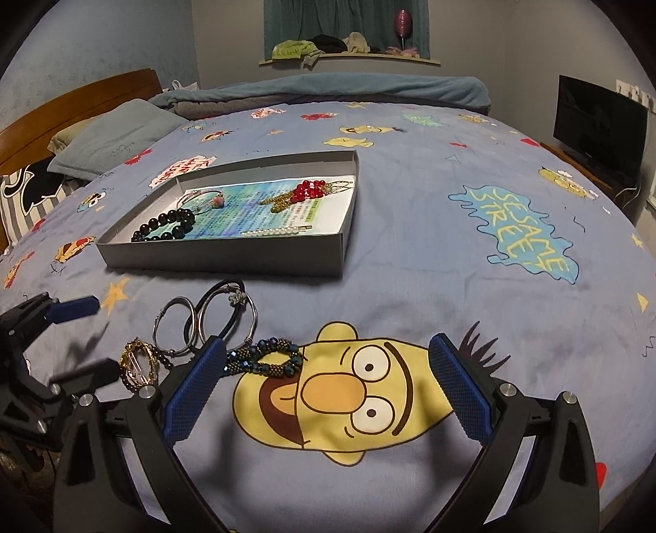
* **relative depth the spot at pixel <361, 68> wrt the spot at pixel <436, 253>:** 1499 millimetres
* **camera-to-spot at pixel <357, 331> distance:** 149 millimetres
* **the spot at pixel <494, 213> distance from lens:** 230 millimetres
* **distance from the spot at pixel <440, 206> to the spot at pixel <436, 253>:** 84 millimetres
